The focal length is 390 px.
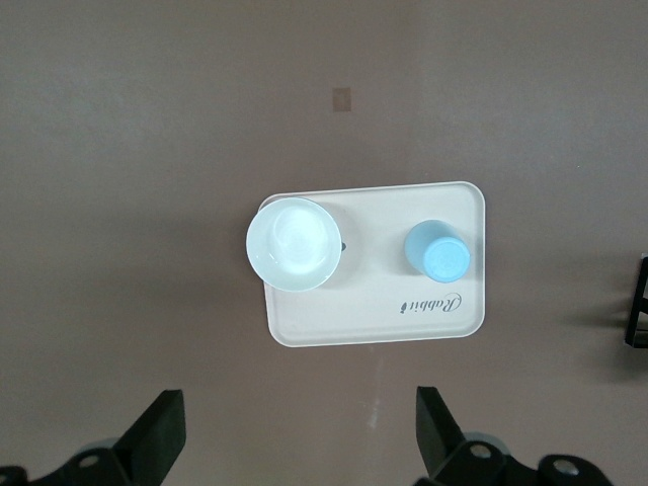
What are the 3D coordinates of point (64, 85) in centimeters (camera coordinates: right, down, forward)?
(-34.4, -21.2, 50.9)

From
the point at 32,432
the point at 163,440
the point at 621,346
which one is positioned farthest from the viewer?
the point at 32,432

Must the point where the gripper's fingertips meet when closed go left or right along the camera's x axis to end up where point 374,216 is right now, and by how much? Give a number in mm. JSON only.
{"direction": "right", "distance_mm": 74}

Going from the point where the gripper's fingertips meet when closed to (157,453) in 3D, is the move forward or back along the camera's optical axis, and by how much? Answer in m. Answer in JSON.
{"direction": "back", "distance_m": 0.039}

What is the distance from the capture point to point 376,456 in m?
0.60

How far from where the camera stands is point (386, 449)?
0.60 metres

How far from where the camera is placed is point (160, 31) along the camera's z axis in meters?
0.49

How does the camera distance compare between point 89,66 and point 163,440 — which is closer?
point 163,440

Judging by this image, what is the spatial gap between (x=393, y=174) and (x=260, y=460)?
1.568ft

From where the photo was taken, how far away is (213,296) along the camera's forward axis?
560 millimetres

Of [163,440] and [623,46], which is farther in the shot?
[623,46]

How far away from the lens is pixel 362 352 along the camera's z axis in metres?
0.57

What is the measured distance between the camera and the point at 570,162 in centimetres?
51.4

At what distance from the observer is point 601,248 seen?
534 millimetres

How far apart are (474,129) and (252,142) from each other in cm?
29.1

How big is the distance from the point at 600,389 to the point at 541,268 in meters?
0.21

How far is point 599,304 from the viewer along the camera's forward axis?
55.0 centimetres

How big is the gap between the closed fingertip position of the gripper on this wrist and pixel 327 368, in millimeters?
429

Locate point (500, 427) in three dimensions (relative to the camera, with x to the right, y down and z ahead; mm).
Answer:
(263, 273, 590)

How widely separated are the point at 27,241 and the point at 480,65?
659 mm

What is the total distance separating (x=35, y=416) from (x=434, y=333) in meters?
0.62

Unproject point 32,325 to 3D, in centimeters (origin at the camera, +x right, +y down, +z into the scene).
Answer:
(-43.4, 11.5, 57.4)

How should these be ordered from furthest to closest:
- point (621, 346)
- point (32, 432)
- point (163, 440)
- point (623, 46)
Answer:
point (32, 432)
point (621, 346)
point (623, 46)
point (163, 440)

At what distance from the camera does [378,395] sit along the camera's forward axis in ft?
1.92

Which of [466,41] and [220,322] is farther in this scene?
[220,322]

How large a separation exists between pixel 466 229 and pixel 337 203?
17.8 cm

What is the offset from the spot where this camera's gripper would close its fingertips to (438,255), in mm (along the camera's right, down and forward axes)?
(139, -53, 288)
